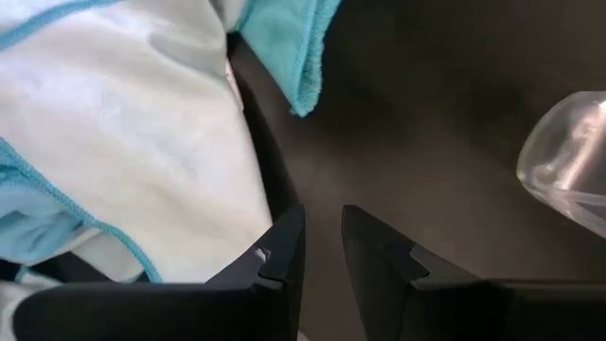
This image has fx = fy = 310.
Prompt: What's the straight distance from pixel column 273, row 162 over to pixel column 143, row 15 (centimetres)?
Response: 12.0 centimetres.

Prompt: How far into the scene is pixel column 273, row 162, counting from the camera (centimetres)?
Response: 22.9 centimetres.

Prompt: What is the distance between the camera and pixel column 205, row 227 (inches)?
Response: 7.5 inches.

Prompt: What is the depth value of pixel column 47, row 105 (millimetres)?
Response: 161 millimetres.

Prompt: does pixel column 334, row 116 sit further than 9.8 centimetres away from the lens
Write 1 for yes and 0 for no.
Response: 1

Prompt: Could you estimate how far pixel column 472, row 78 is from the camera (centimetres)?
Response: 20.0 centimetres.

